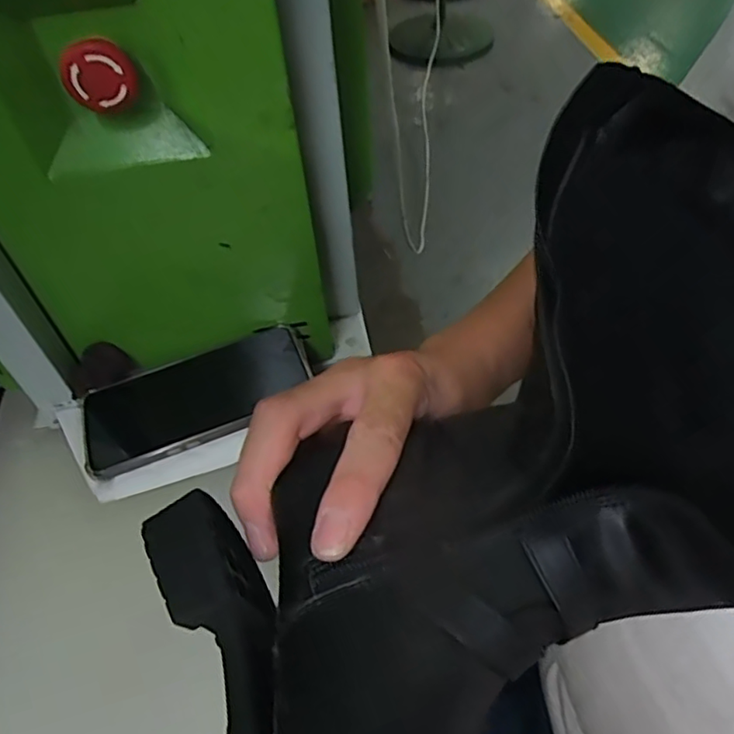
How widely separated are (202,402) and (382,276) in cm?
121.1

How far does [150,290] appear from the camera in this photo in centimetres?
43.5

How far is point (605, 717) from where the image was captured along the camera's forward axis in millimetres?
297

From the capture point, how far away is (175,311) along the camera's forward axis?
17.81 inches

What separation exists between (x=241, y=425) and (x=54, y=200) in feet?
0.602

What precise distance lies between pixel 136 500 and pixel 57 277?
0.159 meters

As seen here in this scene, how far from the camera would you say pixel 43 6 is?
0.316 metres

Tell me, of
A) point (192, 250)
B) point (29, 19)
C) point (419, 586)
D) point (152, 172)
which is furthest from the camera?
point (192, 250)

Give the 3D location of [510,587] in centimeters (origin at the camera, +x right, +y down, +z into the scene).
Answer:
(4.9, 7.5, 21.0)

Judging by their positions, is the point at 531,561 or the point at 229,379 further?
the point at 229,379

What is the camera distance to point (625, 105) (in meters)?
0.223

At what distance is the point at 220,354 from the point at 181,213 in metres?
0.123

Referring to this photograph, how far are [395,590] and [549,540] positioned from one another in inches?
2.32

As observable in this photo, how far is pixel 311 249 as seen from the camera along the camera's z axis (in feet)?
1.457

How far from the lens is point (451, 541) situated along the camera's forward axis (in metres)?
0.216

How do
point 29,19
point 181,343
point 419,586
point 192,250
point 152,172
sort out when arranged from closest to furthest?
point 419,586 → point 29,19 → point 152,172 → point 192,250 → point 181,343

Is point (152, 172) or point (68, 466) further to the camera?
point (68, 466)

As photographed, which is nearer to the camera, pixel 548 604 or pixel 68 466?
pixel 548 604

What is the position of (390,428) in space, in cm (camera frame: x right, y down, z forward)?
(0.9, 2.4, 24.3)

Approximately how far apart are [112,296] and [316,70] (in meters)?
0.206

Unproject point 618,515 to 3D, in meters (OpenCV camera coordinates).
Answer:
(0.089, 0.053, 0.218)

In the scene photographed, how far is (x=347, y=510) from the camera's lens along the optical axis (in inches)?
8.58

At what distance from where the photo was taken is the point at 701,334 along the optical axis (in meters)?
0.248
